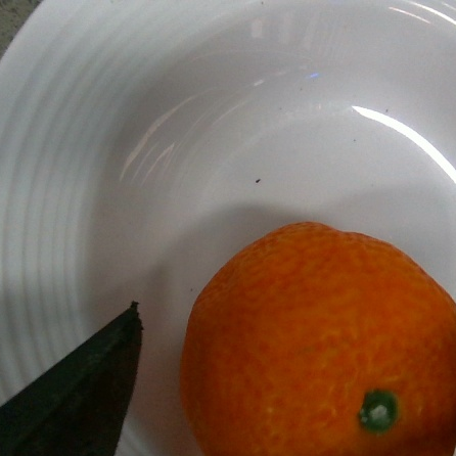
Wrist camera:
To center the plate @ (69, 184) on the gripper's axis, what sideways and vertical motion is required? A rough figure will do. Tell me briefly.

You'd move 6 cm to the left and 3 cm up.

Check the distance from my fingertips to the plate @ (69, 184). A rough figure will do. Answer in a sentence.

Measured at the fingertips, my distance to the plate @ (69, 184) is 7 cm.

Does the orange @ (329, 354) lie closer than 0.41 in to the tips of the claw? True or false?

False

